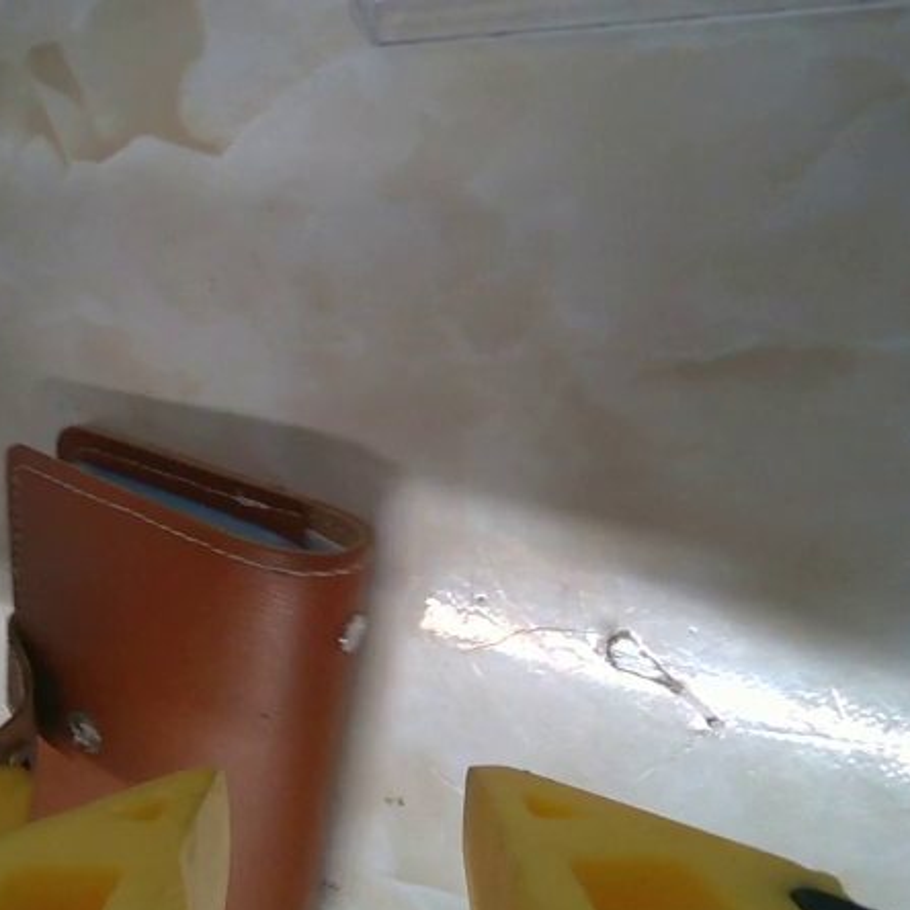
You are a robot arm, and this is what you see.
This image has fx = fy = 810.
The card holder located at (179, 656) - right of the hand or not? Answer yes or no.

No

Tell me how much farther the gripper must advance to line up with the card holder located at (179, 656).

Around 44 millimetres

